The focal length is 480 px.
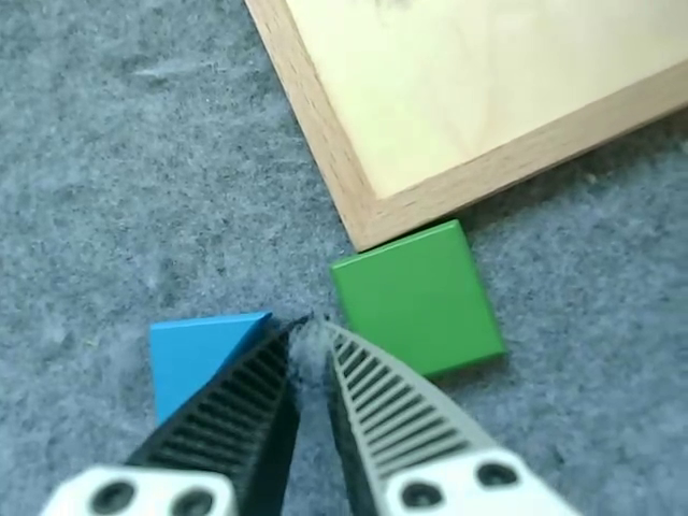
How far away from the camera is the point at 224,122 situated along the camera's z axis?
0.141 metres

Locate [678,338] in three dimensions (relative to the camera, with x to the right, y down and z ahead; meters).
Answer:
(0.082, 0.019, 0.119)

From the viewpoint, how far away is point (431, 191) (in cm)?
12.3

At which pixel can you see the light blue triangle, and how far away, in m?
(199, 349), 0.129 m

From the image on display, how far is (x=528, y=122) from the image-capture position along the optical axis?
12.2 cm

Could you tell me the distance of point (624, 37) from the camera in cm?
12.1

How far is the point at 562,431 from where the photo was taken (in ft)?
0.401

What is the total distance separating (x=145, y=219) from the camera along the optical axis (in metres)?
0.144

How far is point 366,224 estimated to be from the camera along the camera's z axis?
0.126 metres

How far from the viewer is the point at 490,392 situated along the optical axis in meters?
0.126

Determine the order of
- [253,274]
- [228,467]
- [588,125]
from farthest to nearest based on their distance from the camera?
[253,274], [588,125], [228,467]

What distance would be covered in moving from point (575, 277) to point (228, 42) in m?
0.116

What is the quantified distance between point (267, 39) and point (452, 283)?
0.083m

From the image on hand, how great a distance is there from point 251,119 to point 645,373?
0.123 metres

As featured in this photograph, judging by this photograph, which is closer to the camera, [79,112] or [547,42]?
[547,42]

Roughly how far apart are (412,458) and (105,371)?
105 mm

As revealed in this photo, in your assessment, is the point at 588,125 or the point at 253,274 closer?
the point at 588,125

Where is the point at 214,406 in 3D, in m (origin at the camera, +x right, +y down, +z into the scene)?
(-0.025, 0.028, 0.094)
